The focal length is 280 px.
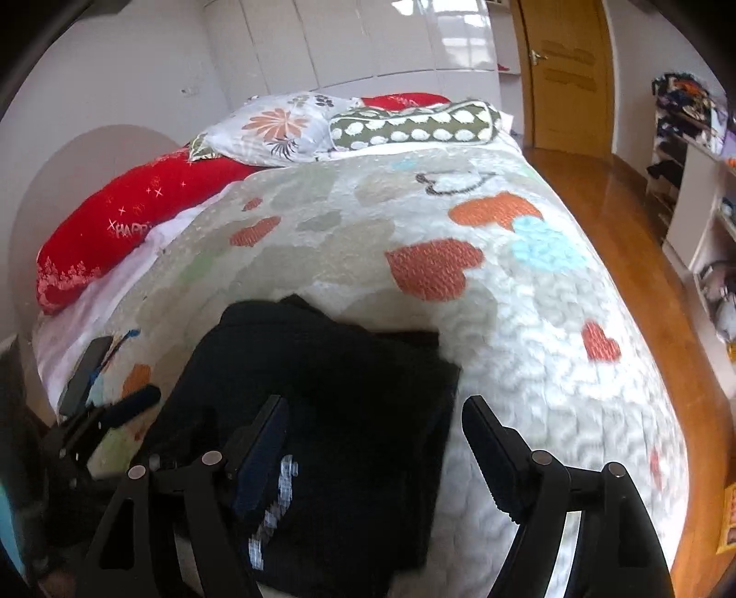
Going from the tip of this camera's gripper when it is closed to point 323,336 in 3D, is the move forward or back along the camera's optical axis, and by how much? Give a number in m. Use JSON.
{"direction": "forward", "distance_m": 0.052}

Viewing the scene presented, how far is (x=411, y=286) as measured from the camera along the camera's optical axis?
0.249 metres

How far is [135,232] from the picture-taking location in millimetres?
600

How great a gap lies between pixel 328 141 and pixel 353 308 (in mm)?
687

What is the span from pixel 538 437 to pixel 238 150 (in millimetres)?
858

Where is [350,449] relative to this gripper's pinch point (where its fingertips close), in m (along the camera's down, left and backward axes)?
(0.027, 0.011, -0.008)

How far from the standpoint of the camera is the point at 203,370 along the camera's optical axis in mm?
183

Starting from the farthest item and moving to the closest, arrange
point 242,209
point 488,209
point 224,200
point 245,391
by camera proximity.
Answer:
point 224,200 → point 242,209 → point 488,209 → point 245,391

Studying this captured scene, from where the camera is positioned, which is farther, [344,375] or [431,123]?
[431,123]

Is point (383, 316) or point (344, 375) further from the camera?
point (383, 316)

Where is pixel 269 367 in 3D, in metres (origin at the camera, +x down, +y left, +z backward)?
(0.027, 0.065, -0.175)

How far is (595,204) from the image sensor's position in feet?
3.936

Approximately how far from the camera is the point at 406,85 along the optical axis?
1432 mm

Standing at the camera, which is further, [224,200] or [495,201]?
[224,200]

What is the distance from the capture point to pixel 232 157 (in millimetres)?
633

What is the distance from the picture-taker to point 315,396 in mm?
157

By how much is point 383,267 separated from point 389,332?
84 mm

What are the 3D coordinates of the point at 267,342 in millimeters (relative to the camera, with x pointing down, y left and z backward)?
(11, 71, -188)

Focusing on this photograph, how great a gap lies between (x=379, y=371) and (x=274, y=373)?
0.218 ft

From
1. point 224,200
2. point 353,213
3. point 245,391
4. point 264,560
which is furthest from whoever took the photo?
point 224,200

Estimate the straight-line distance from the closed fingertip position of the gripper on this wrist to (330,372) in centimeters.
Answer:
4.3

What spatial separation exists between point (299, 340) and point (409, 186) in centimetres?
32.2

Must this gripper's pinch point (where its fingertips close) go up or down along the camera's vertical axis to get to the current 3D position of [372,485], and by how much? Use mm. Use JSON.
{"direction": "down", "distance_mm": 42}

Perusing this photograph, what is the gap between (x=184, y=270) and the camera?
0.399 metres

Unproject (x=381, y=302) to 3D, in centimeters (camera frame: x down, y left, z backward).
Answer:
(-2.1, -1.0, -24.6)

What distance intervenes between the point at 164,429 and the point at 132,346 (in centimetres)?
24.9

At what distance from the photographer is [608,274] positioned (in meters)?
0.233
